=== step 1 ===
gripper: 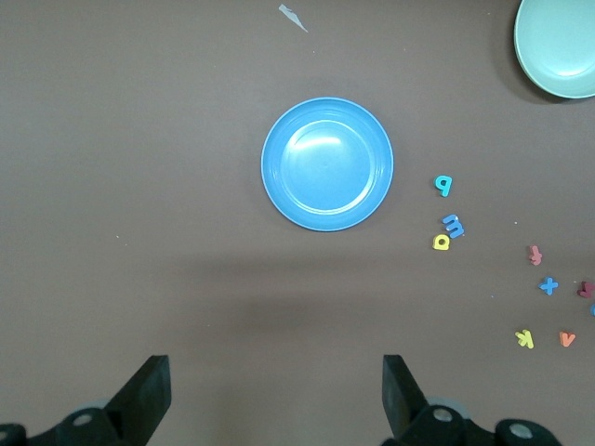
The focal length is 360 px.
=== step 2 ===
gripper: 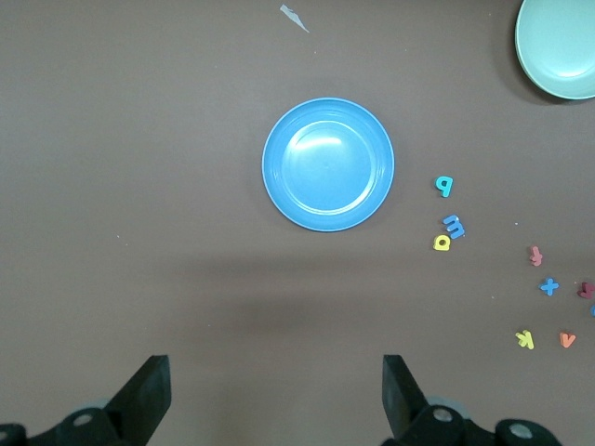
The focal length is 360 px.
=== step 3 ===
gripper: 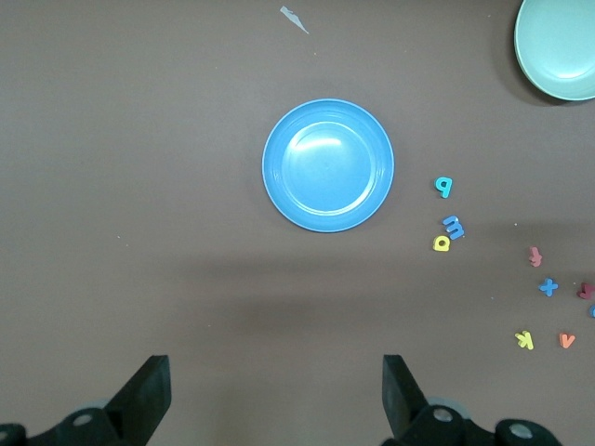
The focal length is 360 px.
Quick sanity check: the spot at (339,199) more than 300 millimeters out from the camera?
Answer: yes
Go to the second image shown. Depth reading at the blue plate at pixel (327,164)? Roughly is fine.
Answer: roughly 552 millimeters
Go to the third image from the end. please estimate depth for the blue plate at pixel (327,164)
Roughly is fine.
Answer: roughly 552 millimeters
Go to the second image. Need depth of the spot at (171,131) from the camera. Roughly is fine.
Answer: roughly 545 millimeters
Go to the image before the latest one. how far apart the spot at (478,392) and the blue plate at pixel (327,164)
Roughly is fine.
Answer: roughly 472 millimeters
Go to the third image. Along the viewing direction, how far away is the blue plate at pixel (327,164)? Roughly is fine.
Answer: roughly 554 millimeters
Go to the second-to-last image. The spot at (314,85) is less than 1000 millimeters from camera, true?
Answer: yes
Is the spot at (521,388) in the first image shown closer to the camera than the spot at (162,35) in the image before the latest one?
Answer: no
